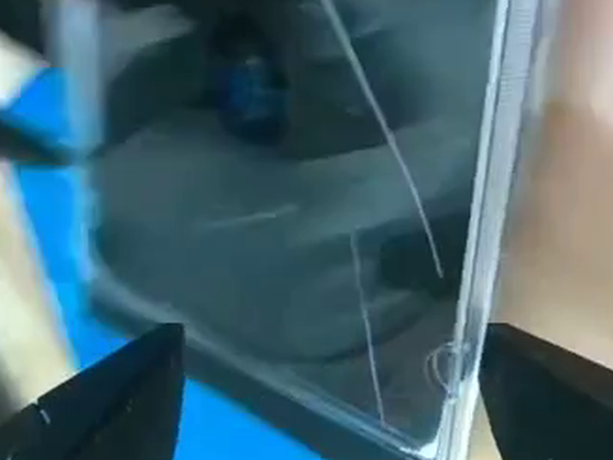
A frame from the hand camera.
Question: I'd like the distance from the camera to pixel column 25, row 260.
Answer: ~26.2 cm

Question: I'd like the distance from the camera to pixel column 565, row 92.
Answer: ~10.8 cm

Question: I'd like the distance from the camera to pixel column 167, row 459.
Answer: ~9.2 cm

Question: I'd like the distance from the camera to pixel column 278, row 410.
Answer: ~15.8 cm

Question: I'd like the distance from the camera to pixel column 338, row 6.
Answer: ~12.3 cm

